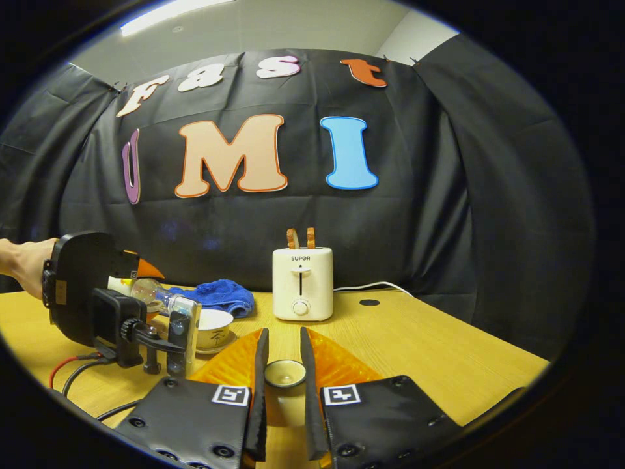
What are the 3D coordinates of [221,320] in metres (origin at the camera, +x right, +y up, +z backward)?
(-0.140, -0.154, -0.276)

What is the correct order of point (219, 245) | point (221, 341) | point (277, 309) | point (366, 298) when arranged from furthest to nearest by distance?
point (219, 245) > point (366, 298) > point (277, 309) > point (221, 341)

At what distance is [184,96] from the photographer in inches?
22.96

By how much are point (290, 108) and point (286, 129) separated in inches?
4.48

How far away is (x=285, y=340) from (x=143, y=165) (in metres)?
0.829

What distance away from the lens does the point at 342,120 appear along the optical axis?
0.633 meters

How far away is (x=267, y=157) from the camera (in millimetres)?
611

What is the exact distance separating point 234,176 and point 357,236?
0.445 m

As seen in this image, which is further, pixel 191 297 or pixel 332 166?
pixel 332 166

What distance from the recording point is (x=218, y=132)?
580mm

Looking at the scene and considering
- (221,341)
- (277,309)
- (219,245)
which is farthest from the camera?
(219,245)

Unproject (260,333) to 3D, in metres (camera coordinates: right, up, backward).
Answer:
(-0.035, -0.080, -0.128)

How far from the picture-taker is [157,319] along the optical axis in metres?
0.327

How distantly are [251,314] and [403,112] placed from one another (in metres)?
0.952

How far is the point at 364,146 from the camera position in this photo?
0.633 meters

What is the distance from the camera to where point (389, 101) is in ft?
2.110

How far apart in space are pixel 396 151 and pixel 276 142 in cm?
41.4

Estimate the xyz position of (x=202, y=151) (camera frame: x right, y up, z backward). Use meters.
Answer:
(-0.363, 0.325, -0.575)

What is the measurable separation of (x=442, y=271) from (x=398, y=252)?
19.9cm

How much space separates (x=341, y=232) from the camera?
638 mm

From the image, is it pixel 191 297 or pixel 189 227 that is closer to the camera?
pixel 191 297

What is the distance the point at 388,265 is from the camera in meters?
0.644
